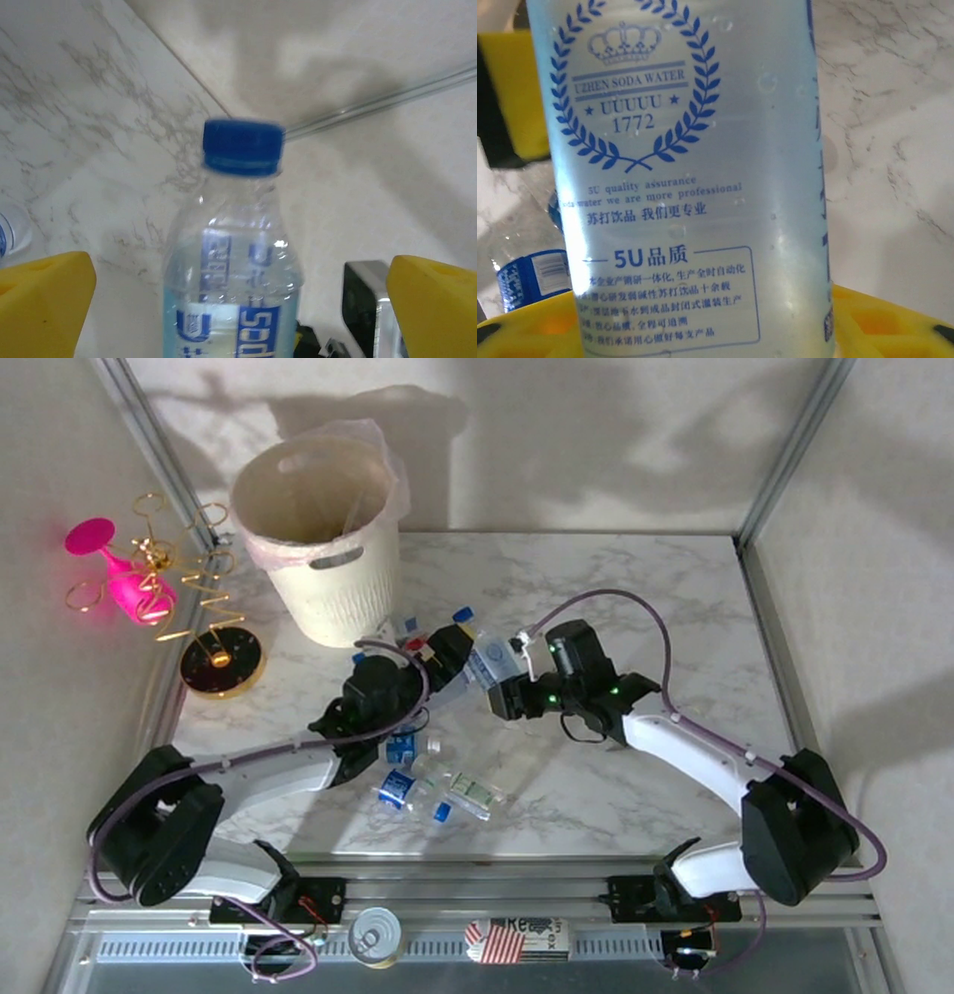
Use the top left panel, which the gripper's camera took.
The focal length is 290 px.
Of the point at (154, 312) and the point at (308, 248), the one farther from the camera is the point at (308, 248).
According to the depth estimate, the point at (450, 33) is 572 millimetres from the camera.
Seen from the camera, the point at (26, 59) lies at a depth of 266 millimetres.
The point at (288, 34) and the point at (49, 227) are 494 millimetres apart.
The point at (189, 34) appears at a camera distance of 517 millimetres.
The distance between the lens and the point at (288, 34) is 537 millimetres.
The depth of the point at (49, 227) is 243 millimetres.
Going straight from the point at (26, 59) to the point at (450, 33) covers 710 millimetres.
